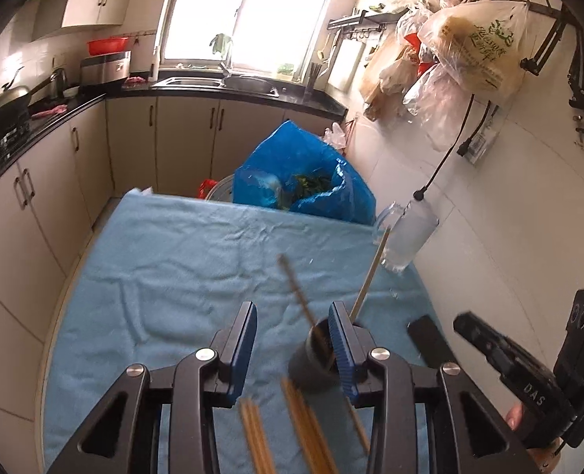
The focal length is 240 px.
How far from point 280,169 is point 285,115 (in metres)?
0.681

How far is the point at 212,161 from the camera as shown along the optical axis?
53.65 inches

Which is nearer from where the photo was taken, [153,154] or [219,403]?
[219,403]

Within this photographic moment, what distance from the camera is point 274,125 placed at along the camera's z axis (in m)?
1.263

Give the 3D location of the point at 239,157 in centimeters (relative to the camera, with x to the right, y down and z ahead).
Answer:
(-31.3, -47.8, 136.9)

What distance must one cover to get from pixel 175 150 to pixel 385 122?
115.4cm

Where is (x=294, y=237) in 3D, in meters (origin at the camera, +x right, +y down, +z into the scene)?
(0.005, 0.001, 0.501)

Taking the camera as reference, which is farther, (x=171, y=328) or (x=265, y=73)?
(x=265, y=73)

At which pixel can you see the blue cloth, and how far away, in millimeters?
(178, 266), 370 millimeters

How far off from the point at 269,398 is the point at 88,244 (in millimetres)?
1455

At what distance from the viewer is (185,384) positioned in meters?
0.060

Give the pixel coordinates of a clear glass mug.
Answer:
(410, 235)

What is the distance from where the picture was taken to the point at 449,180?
571mm

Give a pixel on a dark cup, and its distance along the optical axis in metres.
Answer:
[315, 360], 0.226 metres

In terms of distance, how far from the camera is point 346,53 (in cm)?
117.4

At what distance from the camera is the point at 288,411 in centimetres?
25.4

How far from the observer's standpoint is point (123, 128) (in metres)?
1.081

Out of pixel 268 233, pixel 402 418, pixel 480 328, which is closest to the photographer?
pixel 402 418

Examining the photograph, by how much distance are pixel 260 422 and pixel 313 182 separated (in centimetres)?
72.2

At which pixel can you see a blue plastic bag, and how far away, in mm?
(307,176), 821 mm

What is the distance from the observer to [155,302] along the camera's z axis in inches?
12.20
